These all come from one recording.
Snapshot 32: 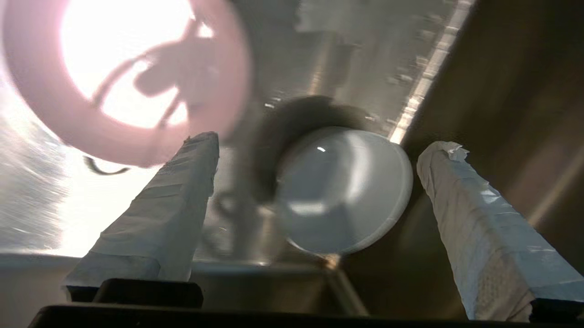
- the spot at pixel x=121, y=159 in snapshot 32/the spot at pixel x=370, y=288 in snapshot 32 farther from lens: the spot at pixel x=370, y=288 in snapshot 32
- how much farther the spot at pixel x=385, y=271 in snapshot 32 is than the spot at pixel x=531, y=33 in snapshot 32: 10 cm
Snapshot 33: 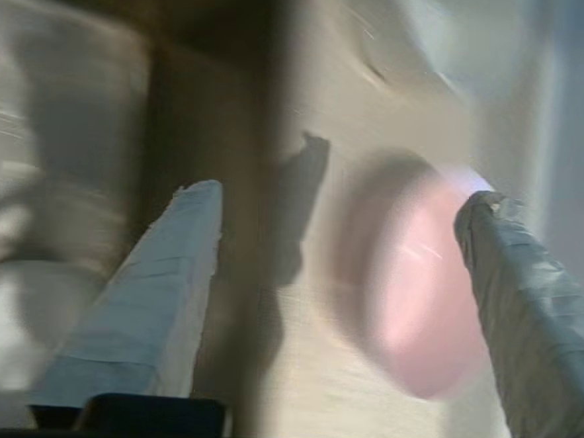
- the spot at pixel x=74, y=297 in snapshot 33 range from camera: 35 cm
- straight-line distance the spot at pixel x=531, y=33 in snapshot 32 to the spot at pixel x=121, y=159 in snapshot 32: 32 cm
